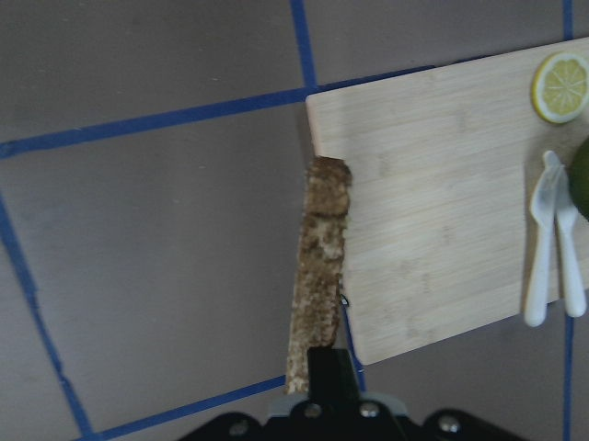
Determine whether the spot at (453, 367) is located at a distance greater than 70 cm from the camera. No
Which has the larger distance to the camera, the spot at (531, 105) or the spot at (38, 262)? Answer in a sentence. It would be the spot at (531, 105).
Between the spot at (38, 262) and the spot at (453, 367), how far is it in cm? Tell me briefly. Around 37.8 cm.
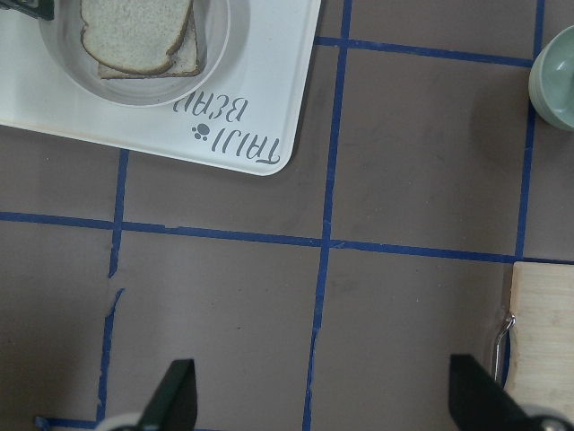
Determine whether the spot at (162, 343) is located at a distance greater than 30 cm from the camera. Yes
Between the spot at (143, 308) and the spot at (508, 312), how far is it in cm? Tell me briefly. Around 43.4 cm.
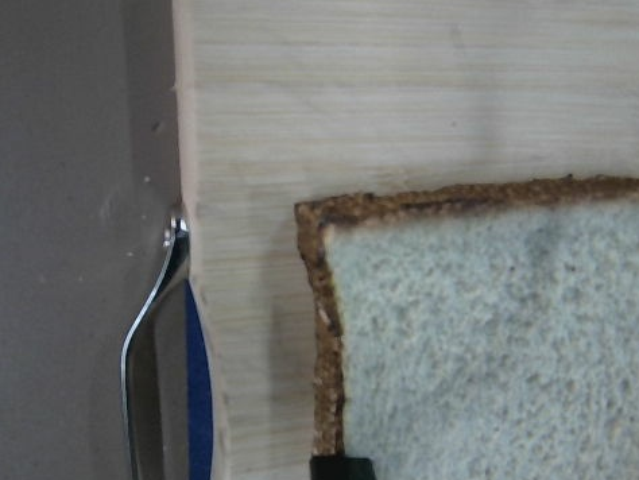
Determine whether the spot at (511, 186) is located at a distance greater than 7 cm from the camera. Yes
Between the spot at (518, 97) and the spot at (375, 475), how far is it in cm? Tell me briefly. Around 9.9 cm.
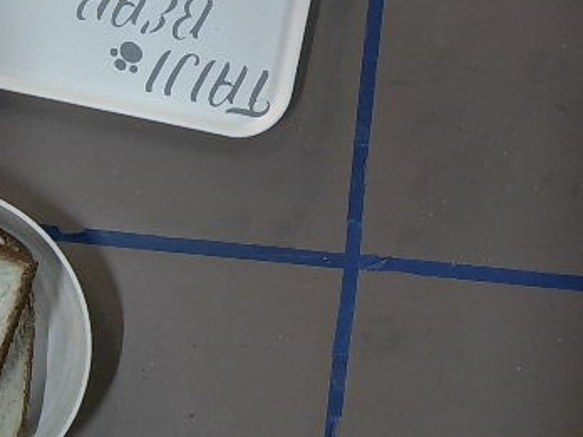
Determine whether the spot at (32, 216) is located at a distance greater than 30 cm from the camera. Yes
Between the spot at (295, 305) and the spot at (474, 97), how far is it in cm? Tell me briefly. Around 17.9 cm.
